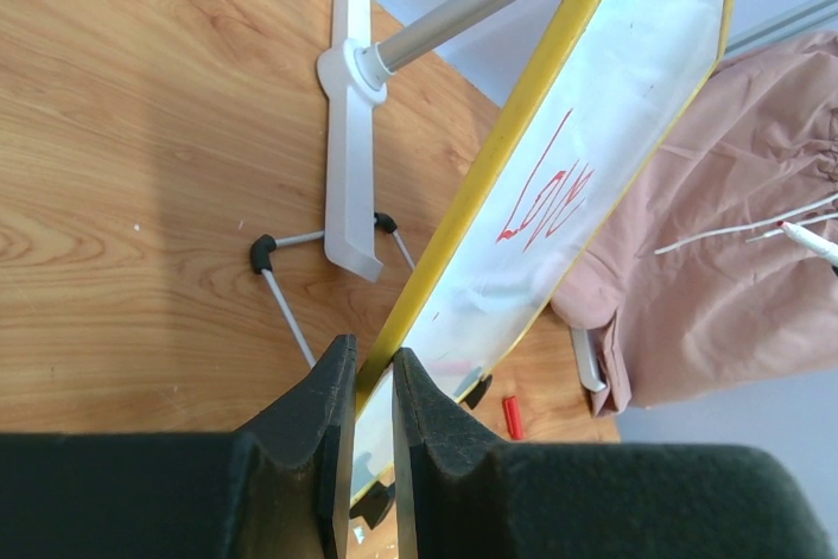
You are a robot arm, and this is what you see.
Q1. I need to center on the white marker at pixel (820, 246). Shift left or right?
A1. Right.

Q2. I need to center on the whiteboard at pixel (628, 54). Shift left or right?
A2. Right.

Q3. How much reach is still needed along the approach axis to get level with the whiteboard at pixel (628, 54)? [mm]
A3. 54 mm.

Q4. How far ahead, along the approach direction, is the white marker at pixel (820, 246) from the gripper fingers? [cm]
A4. 13.0 cm.

